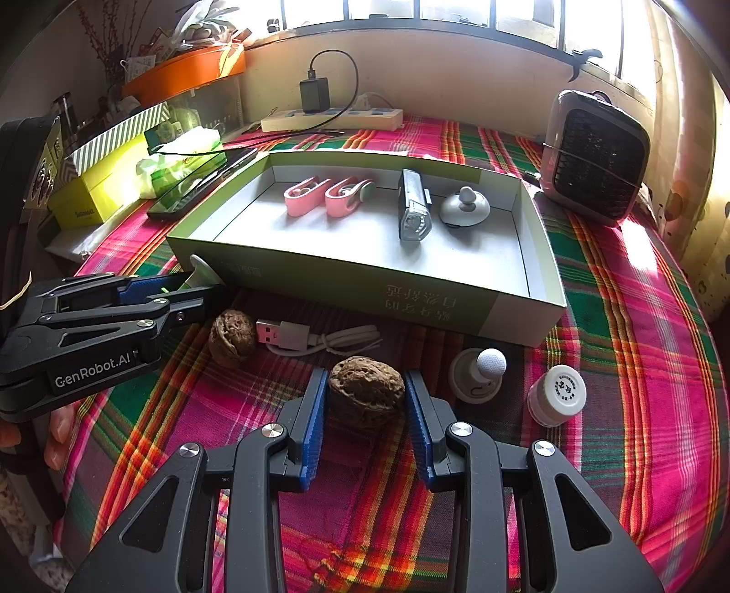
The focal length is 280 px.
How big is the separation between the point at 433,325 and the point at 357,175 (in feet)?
0.541

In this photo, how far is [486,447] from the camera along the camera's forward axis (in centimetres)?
6.7

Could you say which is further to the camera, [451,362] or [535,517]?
[451,362]

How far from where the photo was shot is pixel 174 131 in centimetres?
39.2

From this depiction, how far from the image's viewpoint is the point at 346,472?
0.103 metres

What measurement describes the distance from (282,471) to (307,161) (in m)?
0.254

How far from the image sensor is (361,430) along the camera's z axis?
115mm

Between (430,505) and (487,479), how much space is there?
0.174 feet

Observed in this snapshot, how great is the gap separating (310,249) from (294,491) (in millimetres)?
155

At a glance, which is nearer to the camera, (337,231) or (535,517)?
(535,517)

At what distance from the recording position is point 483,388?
0.111 m

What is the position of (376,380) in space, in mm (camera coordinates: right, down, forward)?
(5, 28, 101)

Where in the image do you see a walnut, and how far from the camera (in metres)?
(366, 391), 0.102 metres

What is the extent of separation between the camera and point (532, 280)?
0.157 m

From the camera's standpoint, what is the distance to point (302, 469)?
0.222 ft

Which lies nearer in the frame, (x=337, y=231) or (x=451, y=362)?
(x=451, y=362)

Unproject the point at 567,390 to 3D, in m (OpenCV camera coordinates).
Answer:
(0.095, 0.039, 0.100)

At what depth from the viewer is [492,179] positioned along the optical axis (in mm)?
202

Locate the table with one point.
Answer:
(639, 365)
